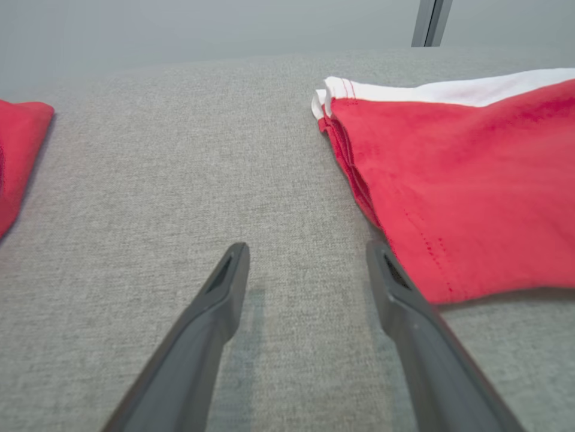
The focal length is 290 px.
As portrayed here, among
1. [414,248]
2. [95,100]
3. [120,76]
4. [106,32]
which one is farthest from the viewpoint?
[106,32]

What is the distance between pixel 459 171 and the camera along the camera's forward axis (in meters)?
0.14

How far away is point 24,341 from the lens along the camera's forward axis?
0.12 metres

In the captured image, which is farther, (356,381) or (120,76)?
(120,76)

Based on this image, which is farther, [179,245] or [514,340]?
[179,245]

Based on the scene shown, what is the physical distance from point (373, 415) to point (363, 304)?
3.7cm

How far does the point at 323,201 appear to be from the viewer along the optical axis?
0.14m

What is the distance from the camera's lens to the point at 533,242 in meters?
0.11

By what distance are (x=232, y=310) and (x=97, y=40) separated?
66.0 centimetres

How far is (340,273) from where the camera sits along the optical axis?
0.388 feet

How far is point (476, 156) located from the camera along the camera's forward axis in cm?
15.0

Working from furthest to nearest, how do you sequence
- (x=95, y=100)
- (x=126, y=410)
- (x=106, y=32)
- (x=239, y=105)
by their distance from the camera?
(x=106, y=32), (x=95, y=100), (x=239, y=105), (x=126, y=410)

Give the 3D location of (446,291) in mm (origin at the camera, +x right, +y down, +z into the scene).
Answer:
(58, 28, 101)

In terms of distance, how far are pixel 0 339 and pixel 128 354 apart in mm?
56

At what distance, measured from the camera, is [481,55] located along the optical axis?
27.7cm

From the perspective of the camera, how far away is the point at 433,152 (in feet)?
0.50

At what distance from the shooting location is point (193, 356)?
66 millimetres

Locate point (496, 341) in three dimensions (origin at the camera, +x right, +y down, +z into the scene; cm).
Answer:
(7.6, 4.6, 9.6)

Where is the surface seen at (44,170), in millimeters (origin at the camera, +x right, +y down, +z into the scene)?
(-150, -28, 190)

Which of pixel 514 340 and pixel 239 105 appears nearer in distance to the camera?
pixel 514 340

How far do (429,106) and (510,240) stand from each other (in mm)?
100

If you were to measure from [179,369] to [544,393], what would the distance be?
0.378 ft

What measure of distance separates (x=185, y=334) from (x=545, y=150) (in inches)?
7.40
